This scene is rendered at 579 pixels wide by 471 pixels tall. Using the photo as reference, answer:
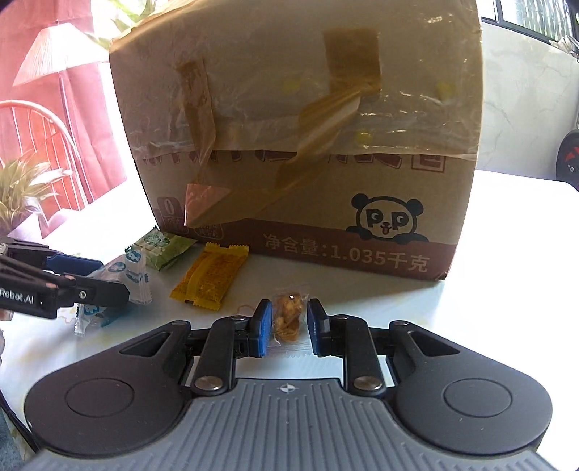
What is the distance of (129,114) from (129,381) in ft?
0.763

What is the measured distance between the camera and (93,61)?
37.7 cm

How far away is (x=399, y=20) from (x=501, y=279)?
190 mm

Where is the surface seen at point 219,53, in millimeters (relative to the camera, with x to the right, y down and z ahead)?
(-43, -116, 134)

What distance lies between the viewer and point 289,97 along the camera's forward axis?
0.456 feet

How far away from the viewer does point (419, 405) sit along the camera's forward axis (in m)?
0.046

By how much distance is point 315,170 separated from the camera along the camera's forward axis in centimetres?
15.9

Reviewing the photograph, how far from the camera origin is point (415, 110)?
0.117m

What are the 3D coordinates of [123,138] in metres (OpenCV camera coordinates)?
(-0.395, -0.241, 0.525)

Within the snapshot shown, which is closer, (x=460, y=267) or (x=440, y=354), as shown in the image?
(x=440, y=354)

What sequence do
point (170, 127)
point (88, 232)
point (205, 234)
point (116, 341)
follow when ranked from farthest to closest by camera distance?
1. point (88, 232)
2. point (205, 234)
3. point (170, 127)
4. point (116, 341)

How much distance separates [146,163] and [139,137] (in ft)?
0.087

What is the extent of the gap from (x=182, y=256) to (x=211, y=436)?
0.217 meters

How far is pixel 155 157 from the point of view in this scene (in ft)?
0.694

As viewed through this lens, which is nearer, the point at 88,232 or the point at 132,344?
the point at 132,344

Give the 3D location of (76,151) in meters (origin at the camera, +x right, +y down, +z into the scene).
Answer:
(-0.445, -0.184, 0.412)

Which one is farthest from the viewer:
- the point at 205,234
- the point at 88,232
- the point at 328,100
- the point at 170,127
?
the point at 88,232

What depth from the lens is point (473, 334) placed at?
5.18 inches

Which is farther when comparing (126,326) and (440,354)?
(126,326)

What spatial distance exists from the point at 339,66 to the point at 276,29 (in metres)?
0.042

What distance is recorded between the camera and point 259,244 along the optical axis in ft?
0.723

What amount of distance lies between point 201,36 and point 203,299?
0.595 ft

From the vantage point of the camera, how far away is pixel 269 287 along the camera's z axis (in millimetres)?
195
